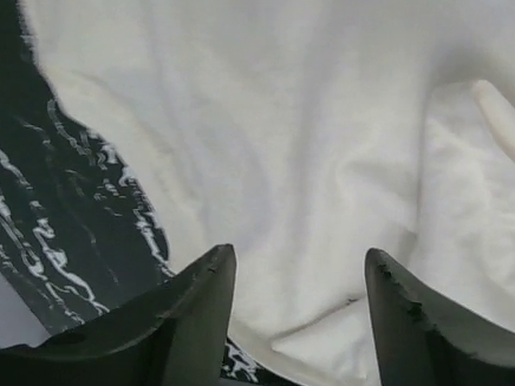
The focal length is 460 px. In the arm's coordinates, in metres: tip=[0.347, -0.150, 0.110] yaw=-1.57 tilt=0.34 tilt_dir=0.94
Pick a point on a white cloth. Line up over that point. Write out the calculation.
White cloth: at (260, 57)
Spot straight below the gripper: (358, 120)
Gap right in the picture ~ -0.050 m
Gap up in the picture ~ 0.024 m
Picture right, in the arm's axes = (cos(yaw), sin(yaw)) = (cos(-1.57), sin(-1.57)) = (0.001, -1.000)
Picture up, in the arm's axes = (-sin(yaw), cos(yaw)) = (1.000, 0.001)
Move = gap right * picture right + gap up * picture up = -0.050 * (0.001, -1.000) + 0.024 * (1.000, 0.001) = (0.024, 0.050) m
New position = tip + move = (0.347, -0.150) + (0.024, 0.050) = (0.371, -0.100) m
Distance to move = sqrt(0.024**2 + 0.050**2) = 0.055 m
Already lined up (within 0.02 m)? 0.055 >= 0.02, so no
